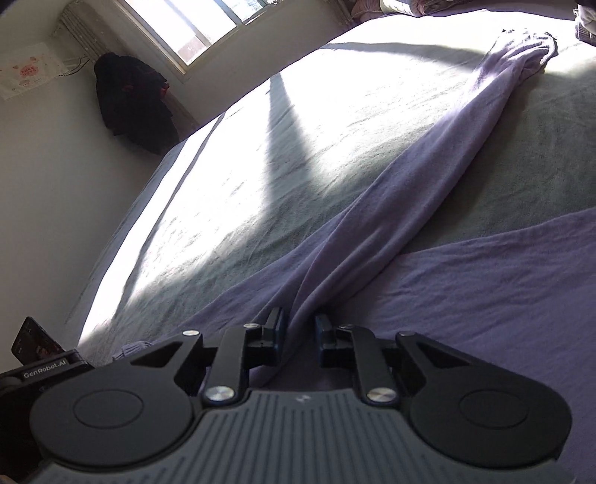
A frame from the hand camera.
Would the spot at pixel (230, 114) be farther from the viewpoint than the spot at pixel (161, 203)? Answer yes or no.
Answer:
Yes
Is it the spot at pixel (83, 181) or the spot at pixel (348, 69) that's closer to the camera? Reply in plain English.
Answer:
The spot at pixel (348, 69) is closer to the camera.
The spot at pixel (427, 340) is how far from the camera? I need it in cm. Reply in plain English.
Answer:
Depth: 8 centimetres.
Range to the spot at pixel (470, 219)? I need it in cm. Reply in plain English.
Answer:
Somewhere near 14 centimetres.
